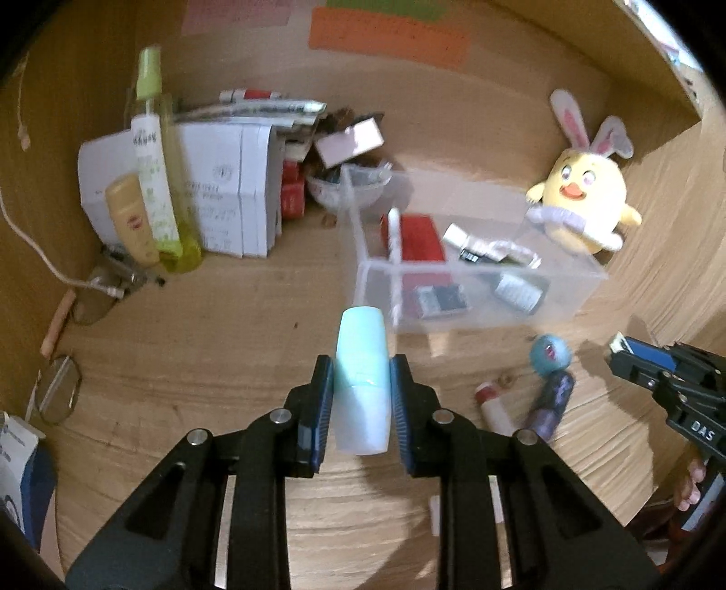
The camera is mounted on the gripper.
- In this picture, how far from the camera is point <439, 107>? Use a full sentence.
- Relative to the camera, point <439, 107> sits at a depth of 0.319 metres.
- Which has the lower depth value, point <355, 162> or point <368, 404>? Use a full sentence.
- Weighing point <355, 162> against point <368, 404> for camera distance, the nearer is point <368, 404>.
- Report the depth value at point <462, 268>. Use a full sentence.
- Relative to the camera, point <462, 268> sits at a depth of 0.169 metres.
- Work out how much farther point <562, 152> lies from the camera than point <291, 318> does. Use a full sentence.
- The offset in depth of point <562, 152> relative to point <291, 318> is 0.120 metres.
